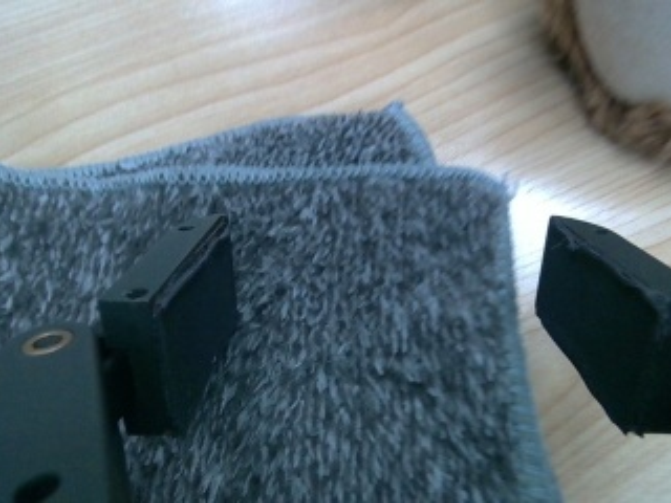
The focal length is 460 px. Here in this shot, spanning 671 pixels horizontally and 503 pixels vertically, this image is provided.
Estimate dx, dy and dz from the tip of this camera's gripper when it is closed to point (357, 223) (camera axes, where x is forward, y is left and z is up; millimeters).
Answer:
(2, 5, 2)

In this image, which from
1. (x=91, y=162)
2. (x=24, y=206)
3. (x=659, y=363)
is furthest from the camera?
(x=91, y=162)

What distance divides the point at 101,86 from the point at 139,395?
121 millimetres

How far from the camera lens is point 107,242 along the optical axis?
0.111m

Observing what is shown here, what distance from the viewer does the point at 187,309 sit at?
0.248 ft

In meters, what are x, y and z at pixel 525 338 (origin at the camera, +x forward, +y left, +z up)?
(0.109, -0.046, -0.021)

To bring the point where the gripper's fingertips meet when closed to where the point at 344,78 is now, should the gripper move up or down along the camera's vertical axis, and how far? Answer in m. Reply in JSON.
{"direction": "up", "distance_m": 0.053}

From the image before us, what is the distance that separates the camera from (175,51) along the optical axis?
0.158 meters

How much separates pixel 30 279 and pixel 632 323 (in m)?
0.124

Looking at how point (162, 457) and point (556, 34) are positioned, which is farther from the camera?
point (556, 34)

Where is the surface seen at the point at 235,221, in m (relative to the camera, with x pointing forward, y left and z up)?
(0.113, 0.024, 0.007)

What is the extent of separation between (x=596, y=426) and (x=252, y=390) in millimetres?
81

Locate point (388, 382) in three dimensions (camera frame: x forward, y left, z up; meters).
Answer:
(0.093, -0.011, -0.027)

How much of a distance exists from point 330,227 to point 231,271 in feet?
0.088

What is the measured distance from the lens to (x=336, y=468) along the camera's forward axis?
8.6 centimetres

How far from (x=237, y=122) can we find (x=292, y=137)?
26mm

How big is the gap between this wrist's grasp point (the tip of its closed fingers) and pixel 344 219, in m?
0.009

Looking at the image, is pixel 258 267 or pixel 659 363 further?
pixel 258 267

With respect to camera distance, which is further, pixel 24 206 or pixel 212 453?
pixel 24 206

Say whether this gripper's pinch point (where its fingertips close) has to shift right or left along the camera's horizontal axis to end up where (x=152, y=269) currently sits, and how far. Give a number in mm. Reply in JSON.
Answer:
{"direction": "left", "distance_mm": 40}

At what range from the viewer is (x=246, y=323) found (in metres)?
0.101

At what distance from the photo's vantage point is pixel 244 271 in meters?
0.106

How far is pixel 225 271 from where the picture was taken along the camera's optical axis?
9.2 cm

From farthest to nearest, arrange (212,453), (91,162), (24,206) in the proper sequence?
1. (91,162)
2. (24,206)
3. (212,453)

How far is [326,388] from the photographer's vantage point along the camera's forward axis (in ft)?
0.305

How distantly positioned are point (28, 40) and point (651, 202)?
0.210m

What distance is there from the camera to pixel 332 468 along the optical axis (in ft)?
0.283
